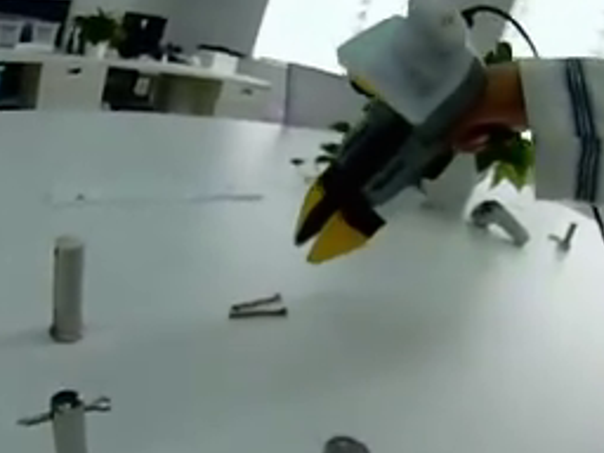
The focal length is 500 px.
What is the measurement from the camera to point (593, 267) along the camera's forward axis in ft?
3.06

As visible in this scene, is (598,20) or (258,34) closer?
(598,20)

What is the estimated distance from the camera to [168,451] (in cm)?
23.3

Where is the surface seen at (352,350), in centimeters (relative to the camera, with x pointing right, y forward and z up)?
(3.9, 37.4, -9.4)

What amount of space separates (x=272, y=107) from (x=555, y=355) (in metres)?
3.35

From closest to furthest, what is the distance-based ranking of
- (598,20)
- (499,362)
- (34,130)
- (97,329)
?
(97,329), (499,362), (34,130), (598,20)

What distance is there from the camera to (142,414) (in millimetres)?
254

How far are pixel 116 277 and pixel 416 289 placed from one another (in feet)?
1.01

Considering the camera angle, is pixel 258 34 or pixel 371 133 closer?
pixel 371 133

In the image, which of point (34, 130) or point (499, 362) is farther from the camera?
point (34, 130)

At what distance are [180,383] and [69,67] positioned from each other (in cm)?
274.1

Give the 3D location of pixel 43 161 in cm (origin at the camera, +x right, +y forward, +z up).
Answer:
(-36.2, 64.1, 10.7)

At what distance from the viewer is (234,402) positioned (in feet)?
0.93

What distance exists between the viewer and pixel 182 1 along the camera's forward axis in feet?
16.95

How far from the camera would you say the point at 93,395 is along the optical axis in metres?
0.26

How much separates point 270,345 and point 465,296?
28.9 centimetres

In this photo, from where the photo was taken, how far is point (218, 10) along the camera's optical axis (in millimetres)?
4772

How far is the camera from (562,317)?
0.58 metres

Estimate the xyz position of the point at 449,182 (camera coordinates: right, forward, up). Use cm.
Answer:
(28.1, 94.2, 9.1)

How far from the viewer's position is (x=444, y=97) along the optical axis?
0.29 m

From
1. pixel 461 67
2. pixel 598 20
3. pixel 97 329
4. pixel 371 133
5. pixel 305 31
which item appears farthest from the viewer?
pixel 305 31

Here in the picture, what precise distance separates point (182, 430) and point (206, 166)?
1.878ft

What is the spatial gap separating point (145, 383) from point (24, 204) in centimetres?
32.0
